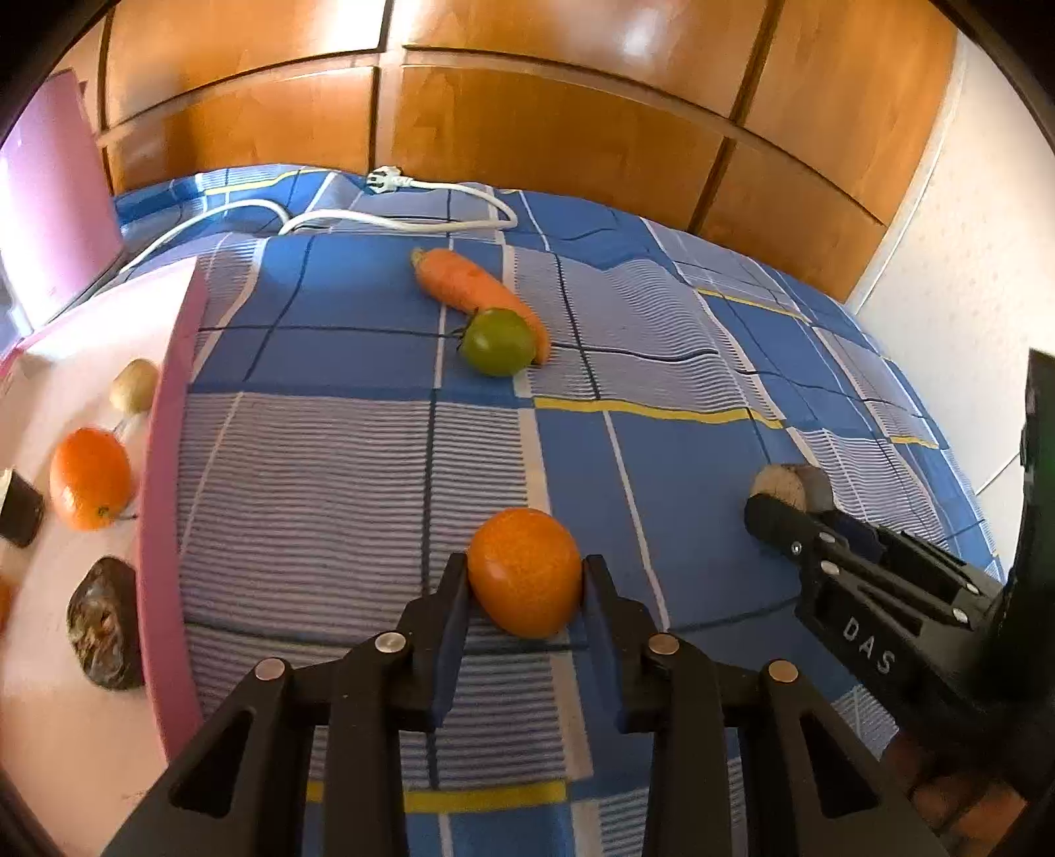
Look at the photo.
Prompt: Find the real distance, not the image one, between the orange carrot at pixel (455, 281) and the green tomato at pixel (496, 340). Use millimetres. Answer in JSON.
Response: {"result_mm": 59}

Prompt: Tell me if the green tomato at pixel (496, 340) would slide into a 80mm opening without touching the sides. Answer in JSON.
Response: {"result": true}

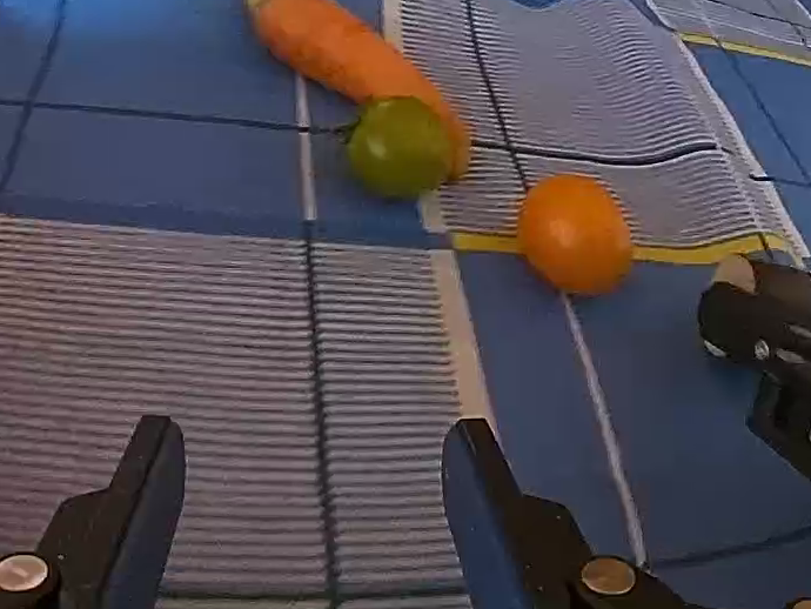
Prompt: Find the real distance, not the image one, between the carrot at pixel (300, 21) and the green round fruit at pixel (397, 139). Use millimetres. Answer in JSON.
Response: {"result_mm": 68}

Prompt: Tell me if the green round fruit at pixel (397, 139) would slide into a 17mm opening without touching the sides. Answer in JSON.
Response: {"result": false}

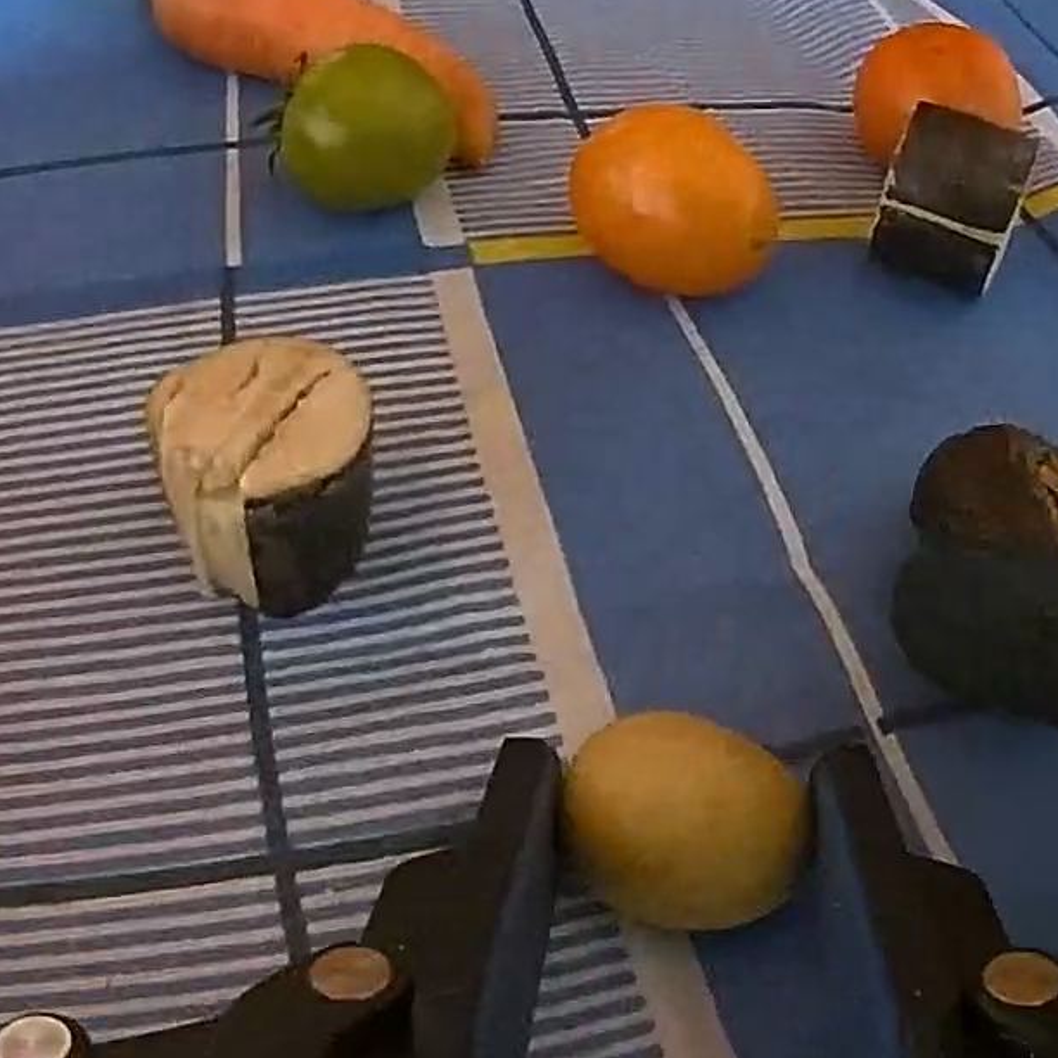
Prompt: Find the real distance, not the image one, between the yellow-green round fruit at pixel (683, 820) and the carrot at pixel (241, 9). Use millimetres. Answer in JSON.
Response: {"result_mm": 198}

Prompt: Tell me if the small orange at pixel (673, 204) would slide into a 20mm opening without touching the sides. Answer in JSON.
Response: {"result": false}

